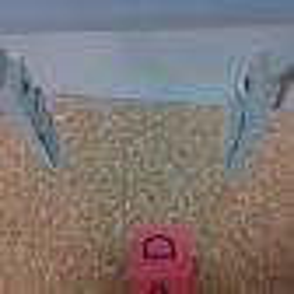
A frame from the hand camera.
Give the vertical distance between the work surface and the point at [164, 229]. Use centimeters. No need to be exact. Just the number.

3

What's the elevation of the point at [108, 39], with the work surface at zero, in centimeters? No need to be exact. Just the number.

5

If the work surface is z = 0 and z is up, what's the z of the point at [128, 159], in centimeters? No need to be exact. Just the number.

0

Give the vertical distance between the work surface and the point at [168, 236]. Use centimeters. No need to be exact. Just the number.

3

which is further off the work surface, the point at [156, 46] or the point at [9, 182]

point at [156, 46]

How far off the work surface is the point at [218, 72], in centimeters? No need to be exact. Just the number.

3

